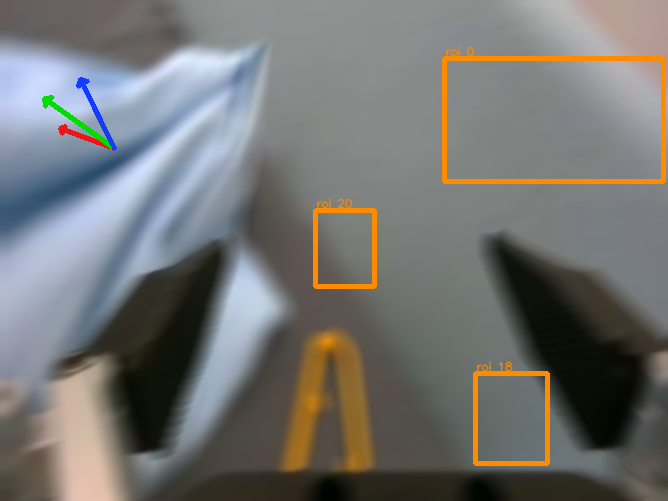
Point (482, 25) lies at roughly 38.9 centimeters from the camera.
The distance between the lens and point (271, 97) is 55.6 centimeters.
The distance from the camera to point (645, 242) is 33.9 centimeters.
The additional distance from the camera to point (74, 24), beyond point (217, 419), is 14.3 centimeters.
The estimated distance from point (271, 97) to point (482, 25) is 32.0 centimeters.
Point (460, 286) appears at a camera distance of 43.8 centimeters.
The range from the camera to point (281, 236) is 46.8 centimeters.
